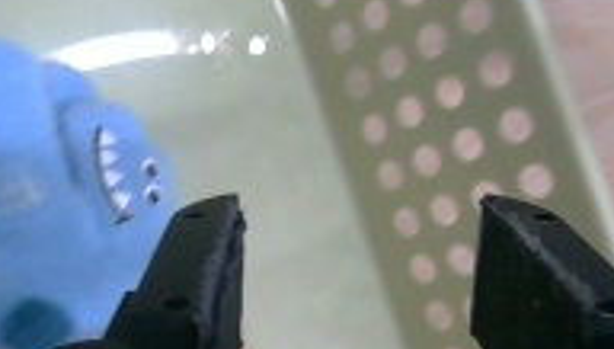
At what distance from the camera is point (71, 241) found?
154 millimetres

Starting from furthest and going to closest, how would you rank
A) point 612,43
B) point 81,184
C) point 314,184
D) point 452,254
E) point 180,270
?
point 612,43
point 314,184
point 452,254
point 81,184
point 180,270

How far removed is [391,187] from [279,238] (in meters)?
0.038

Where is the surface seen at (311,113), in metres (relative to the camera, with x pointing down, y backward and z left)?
(-0.020, -0.230, -0.001)

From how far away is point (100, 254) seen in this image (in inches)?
6.16

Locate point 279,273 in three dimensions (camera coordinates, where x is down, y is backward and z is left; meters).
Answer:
(0.030, -0.210, 0.008)

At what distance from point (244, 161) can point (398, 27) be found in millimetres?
60

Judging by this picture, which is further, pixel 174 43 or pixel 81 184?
pixel 174 43

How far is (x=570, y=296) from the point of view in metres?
0.075

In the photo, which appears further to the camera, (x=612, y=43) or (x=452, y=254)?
(x=612, y=43)

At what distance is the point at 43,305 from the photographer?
14.3 cm

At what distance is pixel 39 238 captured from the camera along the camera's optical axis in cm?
15.0

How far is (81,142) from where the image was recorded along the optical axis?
0.548 feet

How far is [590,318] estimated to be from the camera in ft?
0.234

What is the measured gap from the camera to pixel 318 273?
0.217 metres

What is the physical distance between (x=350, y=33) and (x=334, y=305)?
0.277 ft

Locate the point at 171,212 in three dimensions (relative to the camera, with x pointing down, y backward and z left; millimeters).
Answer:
(10, -174, 34)

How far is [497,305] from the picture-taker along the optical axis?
0.097m

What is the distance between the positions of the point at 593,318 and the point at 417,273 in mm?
145

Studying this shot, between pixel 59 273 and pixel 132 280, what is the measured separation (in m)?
0.017

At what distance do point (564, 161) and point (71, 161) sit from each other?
119 mm

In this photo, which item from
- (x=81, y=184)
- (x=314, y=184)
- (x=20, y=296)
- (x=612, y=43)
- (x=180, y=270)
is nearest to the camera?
(x=180, y=270)

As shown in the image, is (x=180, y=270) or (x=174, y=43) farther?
(x=174, y=43)
